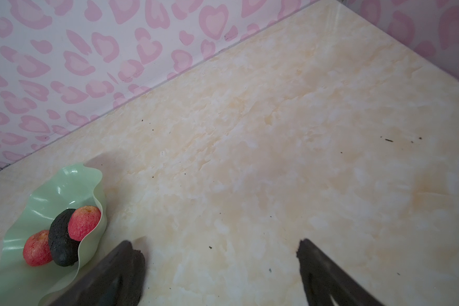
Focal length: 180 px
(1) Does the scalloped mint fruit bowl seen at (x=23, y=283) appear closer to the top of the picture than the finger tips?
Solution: No.
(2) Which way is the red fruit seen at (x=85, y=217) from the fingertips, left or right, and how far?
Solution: Seen from the wrist camera, the red fruit seen at (x=85, y=217) is offset from the fingertips by 8.2 inches to the left.
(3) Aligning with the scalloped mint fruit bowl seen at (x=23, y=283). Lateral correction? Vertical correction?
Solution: Lining the jaws up with the scalloped mint fruit bowl seen at (x=23, y=283) requires a translation of 12.5 inches to the left and 9.1 inches down.
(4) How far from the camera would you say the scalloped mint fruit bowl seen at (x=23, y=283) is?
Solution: The z-distance from the camera to the scalloped mint fruit bowl seen at (x=23, y=283) is 11.5 inches.
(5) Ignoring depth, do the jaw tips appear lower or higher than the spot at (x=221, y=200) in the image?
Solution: The jaw tips are lower in the image.
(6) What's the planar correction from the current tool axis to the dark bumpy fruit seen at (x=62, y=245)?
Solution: The sideways and vertical offset from the gripper's axis to the dark bumpy fruit seen at (x=62, y=245) is 9.9 inches to the left and 7.0 inches down.
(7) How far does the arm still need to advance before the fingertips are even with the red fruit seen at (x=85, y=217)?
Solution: The gripper's remaining advance to be level with the red fruit seen at (x=85, y=217) is 6.0 inches.
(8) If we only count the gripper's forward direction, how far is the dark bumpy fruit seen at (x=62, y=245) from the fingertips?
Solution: The forward offset of the dark bumpy fruit seen at (x=62, y=245) from the gripper's fingertips along the gripper's axis is 5.4 inches.
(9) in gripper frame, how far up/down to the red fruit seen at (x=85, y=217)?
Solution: The up/down move of the end effector in its own frame that lines it up with the red fruit seen at (x=85, y=217) is 5.3 inches down.
